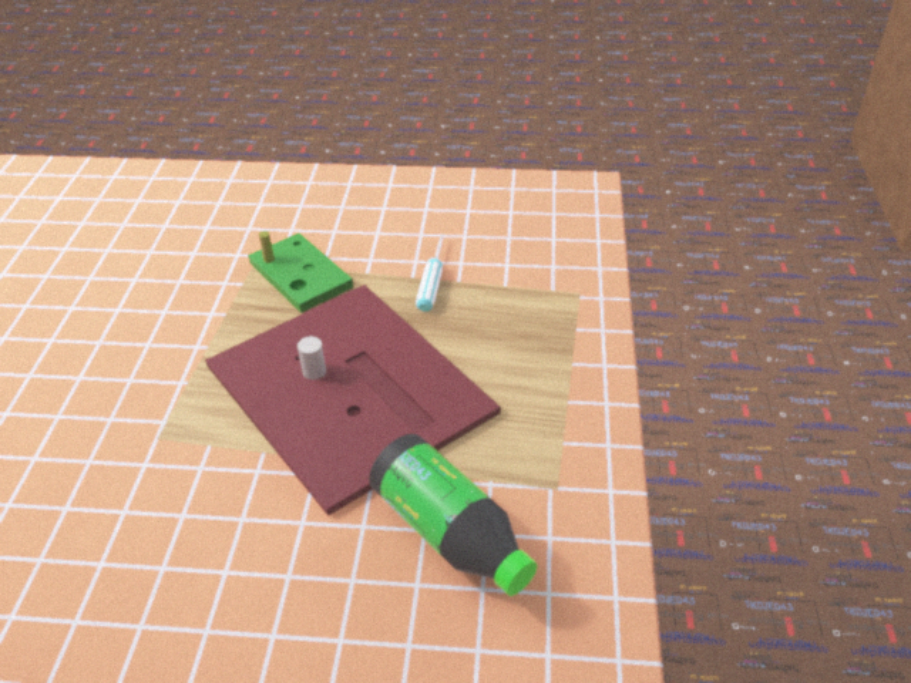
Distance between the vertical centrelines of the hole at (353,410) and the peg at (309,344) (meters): 0.064
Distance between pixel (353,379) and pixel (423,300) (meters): 0.118
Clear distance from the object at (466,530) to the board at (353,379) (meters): 0.008
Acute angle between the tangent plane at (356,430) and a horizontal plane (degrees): 0
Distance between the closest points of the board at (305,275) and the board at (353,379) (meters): 0.011
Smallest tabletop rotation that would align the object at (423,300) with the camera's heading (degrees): 9
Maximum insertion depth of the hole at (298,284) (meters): 0.008
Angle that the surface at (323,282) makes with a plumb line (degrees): 89
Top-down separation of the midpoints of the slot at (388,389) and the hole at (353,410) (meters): 0.038
